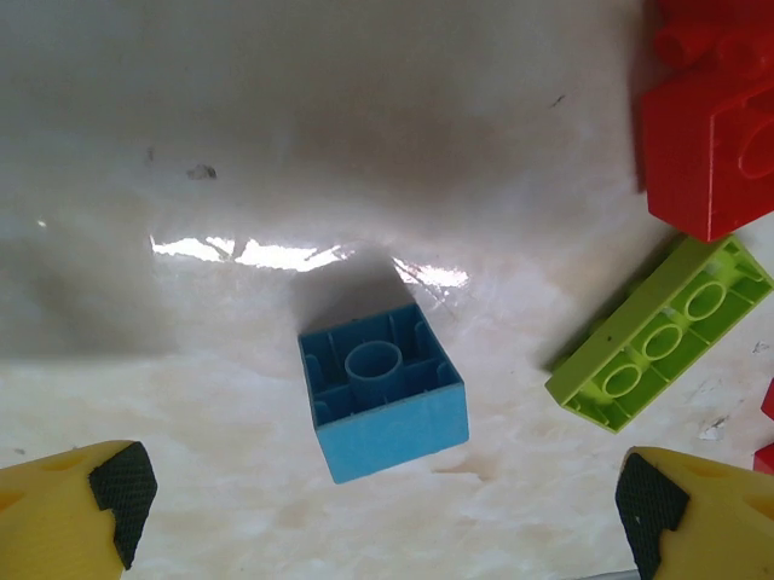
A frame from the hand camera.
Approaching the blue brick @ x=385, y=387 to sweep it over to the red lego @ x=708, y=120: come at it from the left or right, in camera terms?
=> left
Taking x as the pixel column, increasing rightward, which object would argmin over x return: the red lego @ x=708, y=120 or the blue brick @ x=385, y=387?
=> the blue brick
